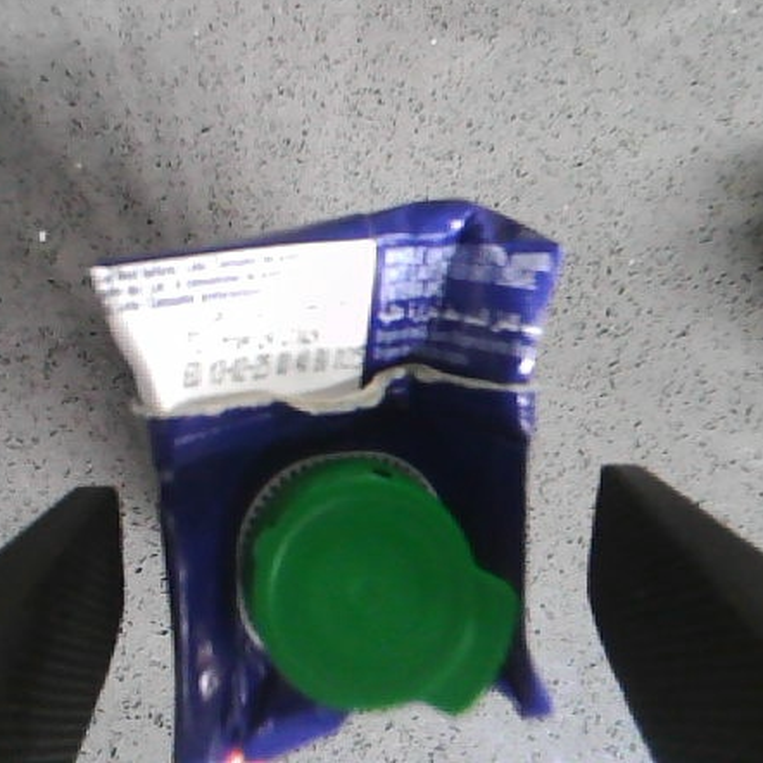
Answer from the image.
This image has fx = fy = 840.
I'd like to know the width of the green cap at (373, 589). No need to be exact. About 4 centimetres
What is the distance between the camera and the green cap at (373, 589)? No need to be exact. About 11 centimetres
